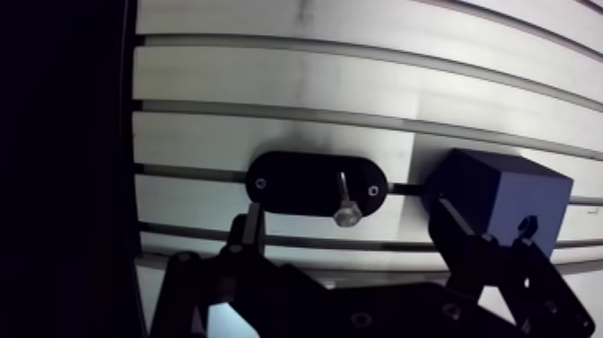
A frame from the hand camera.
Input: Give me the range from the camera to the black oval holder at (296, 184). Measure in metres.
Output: 0.238 metres
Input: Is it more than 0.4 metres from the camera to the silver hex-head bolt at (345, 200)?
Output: No
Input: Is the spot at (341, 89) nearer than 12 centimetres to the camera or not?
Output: No
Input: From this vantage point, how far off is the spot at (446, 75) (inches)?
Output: 9.2 inches
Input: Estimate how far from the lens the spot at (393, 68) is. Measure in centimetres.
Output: 23.3 centimetres
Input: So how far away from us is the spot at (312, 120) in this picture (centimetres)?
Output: 24.9 centimetres
